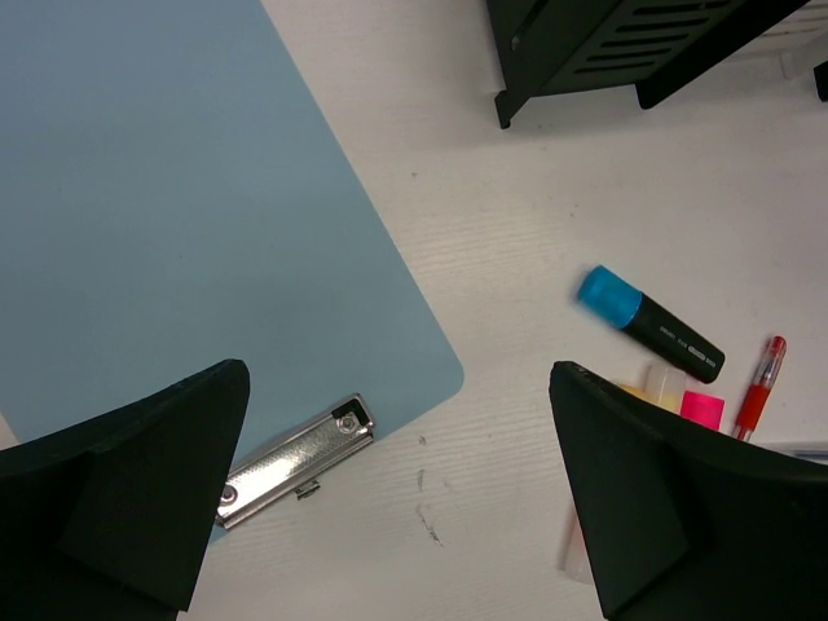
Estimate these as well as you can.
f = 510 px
- To blur out the part of the blue clipboard @ x=157, y=194 for privacy, which half of the image should I blur, left or right?
[a] left [b] right
- [a]
- Of the two upright gridlines in a rule-of-thirds overlay, which one, left or right, is closer to the blue clipboard @ x=157, y=194?
[a] right [b] left
- [b]
